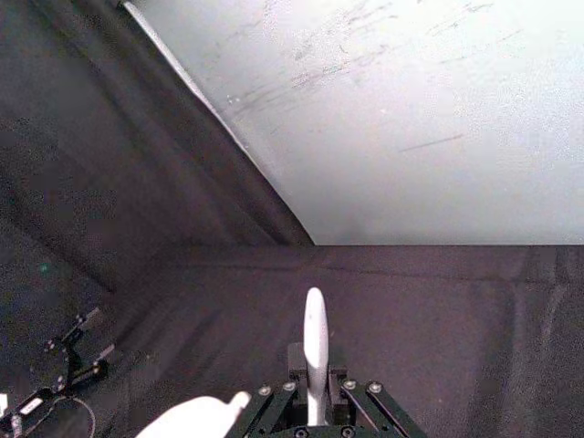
depth of the surface at (327, 188)
Measure in cm. Its depth is about 89.5 centimeters.
Depth of the surface at (415, 406) from the viewer in cm? Depth: 28.3 centimeters.
Compare the depth of the surface at (394, 418) and the surface at (118, 141); which is closer to the camera? The surface at (394, 418) is in front.
camera distance: the surface at (407, 270) less than the surface at (334, 214)? True or false? True
